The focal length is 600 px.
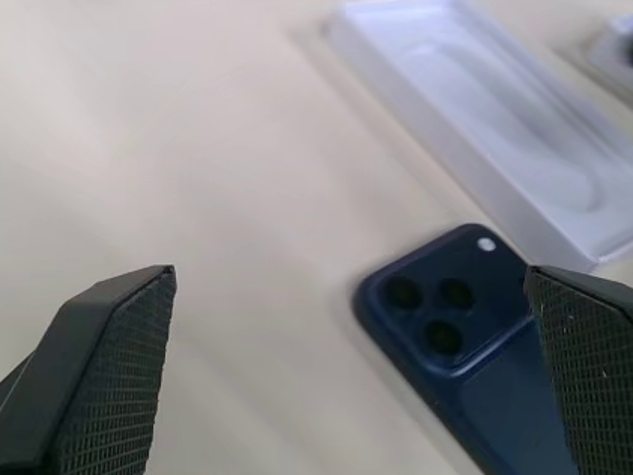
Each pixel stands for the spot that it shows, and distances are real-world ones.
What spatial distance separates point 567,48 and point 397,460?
29.8cm

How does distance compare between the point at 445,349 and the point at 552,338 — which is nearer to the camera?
the point at 552,338

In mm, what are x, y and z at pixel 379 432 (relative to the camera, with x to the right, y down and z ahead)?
(18, 58, 175)

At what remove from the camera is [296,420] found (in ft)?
0.55

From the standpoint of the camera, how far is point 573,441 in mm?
89

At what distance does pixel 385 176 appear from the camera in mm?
250

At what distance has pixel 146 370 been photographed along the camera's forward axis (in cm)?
8.7

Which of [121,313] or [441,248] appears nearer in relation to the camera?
[121,313]

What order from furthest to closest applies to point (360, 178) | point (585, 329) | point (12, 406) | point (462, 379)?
point (360, 178)
point (462, 379)
point (585, 329)
point (12, 406)

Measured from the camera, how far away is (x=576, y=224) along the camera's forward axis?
0.26 m

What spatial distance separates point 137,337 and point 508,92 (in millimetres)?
280

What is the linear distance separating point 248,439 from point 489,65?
0.828 feet

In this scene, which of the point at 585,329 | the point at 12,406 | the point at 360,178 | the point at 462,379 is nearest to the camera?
the point at 12,406

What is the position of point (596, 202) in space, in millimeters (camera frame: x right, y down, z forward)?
(129, -16, 276)

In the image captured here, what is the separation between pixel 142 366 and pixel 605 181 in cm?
26.6

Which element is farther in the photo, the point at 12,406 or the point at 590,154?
the point at 590,154

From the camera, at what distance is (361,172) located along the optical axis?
0.25 m

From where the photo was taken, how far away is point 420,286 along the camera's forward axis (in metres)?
0.20

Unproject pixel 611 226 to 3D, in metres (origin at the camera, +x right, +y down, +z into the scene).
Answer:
(0.132, -0.005, 0.268)

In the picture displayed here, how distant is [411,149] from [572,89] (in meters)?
0.13

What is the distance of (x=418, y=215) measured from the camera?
240 mm

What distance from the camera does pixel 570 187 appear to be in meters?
0.28

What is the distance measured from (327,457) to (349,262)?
0.07 metres
